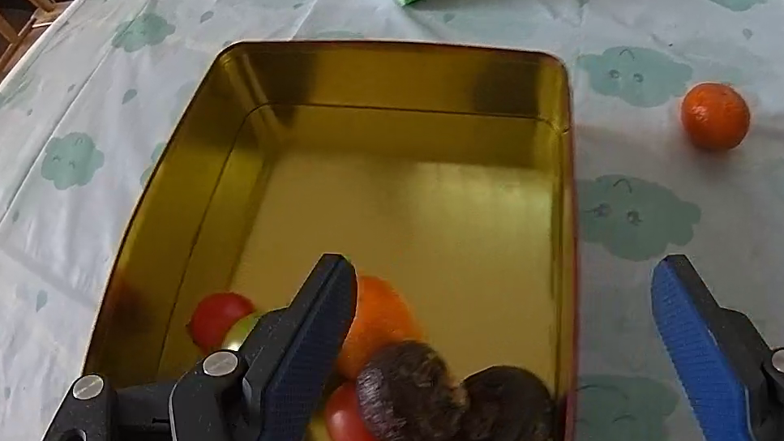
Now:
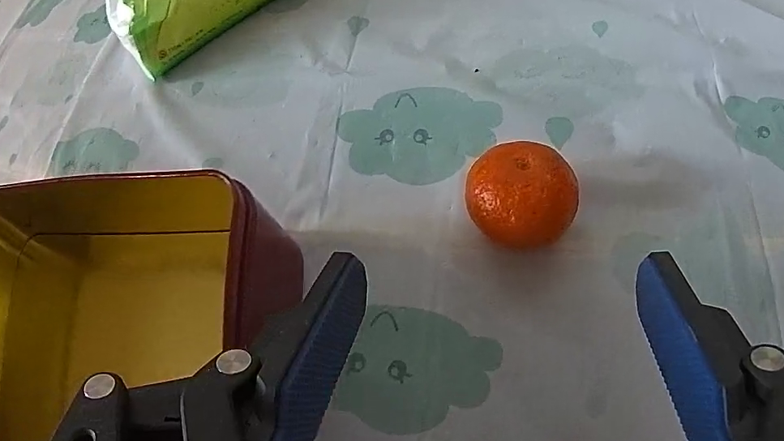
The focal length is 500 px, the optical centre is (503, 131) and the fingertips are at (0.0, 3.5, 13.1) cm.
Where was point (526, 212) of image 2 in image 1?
[725, 122]
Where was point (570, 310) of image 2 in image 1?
[739, 196]
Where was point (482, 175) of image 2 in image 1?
[697, 97]
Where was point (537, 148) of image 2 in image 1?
[729, 88]
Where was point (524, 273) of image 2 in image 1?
[711, 168]
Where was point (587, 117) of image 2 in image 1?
[743, 86]
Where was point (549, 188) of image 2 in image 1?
[738, 110]
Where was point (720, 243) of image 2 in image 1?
out of view
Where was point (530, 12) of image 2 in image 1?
[701, 15]
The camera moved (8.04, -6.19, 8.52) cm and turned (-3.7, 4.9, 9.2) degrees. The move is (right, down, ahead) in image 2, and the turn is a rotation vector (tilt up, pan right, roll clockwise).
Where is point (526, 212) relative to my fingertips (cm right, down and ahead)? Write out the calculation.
In image 1: (725, 122)
Lens distortion: significant, but it mostly cancels in the depth
Corrected for the turn = (725, 122) rotated by (3.7, -4.9, -9.2) degrees = (670, 59)
Shift in y = 59 - 212 = -153 px
Pixels from centre = 59 - 131 = -72 px
Depth = (focal length · move down - pixels from centre · move ahead) / shift = (500 · (-6.19) - (-72) · 8.52) / (-153) = (-3095 - (-613.44)) / (-153) = -2481.56 / (-153) = 16.2 cm
Right of the camera = (x - centre x) · depth / focal length = (526 - 503) · 16.2 / 500 = 0.7 cm
Down from the camera = (y - centre y) · depth / focal length = (212 - 131) · 16.2 / 500 = 2.6 cm
From the fingertips = (right, down, depth) - fingertips = (0.7, 2.6, 16.2) - (0.0, 3.5, 13.1) = (0.7, -0.9, 3.1) cm
Would the fingertips close on that exact spot? no
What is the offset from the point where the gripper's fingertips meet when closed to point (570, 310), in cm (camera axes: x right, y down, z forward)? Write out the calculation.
In image 1: (739, 196)
Lens distortion: significant, but it mostly cancels in the depth
Corrected for the turn = (739, 196) rotated by (3.7, -4.9, -9.2) degrees = (692, 128)
Shift in y = 128 - 310 = -182 px
Pixels from centre = 128 - 131 = -3 px
Depth = (focal length · move down - pixels from centre · move ahead) / shift = (500 · (-6.19) - (-3) · 8.52) / (-182) = (-3095 - (-25.56)) / (-182) = -3069.44 / (-182) = 16.9 cm
Right of the camera ≈ 2.4 cm
Down from the camera ≈ 6.4 cm
From the fingertips = (right, down, depth) - fingertips = (2.4, 6.4, 16.9) - (0.0, 3.5, 13.1) = (2.4, 2.9, 3.8) cm
Would the fingertips close on that exact spot? no
